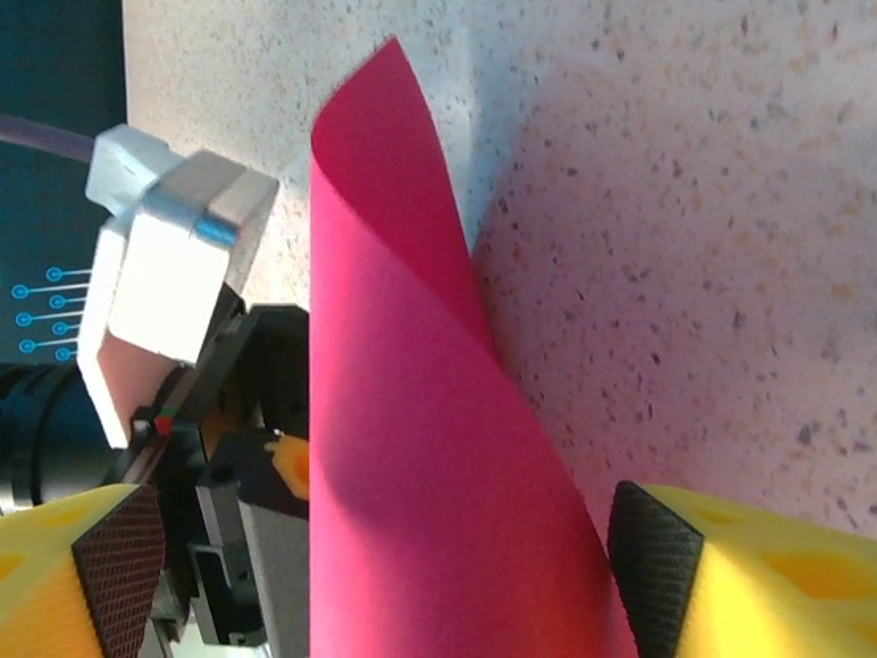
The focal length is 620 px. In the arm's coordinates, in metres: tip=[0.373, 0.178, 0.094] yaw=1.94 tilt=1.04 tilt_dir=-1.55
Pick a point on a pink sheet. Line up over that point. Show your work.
Pink sheet: at (457, 543)
Where the gripper would land: (442, 495)
Error right in the picture ≈ 0.002 m
Error up in the picture ≈ -0.007 m
Picture right, in the arm's axes = (cos(yaw), sin(yaw)) = (cos(1.94), sin(1.94)) = (-0.361, 0.933)
Picture up, in the arm's axes = (-sin(yaw), cos(yaw)) = (-0.933, -0.361)
Move = error right × picture right + error up × picture up = 0.002 × (-0.361, 0.933) + (-0.007) × (-0.933, -0.361) = (0.006, 0.004) m
Target = tip + move = (0.373, 0.178) + (0.006, 0.004) = (0.379, 0.182) m
Length of the move = √(0.006² + 0.004²) = 0.007 m
Already lined up (within 0.02 m)? 0.007 < 0.02, so yes
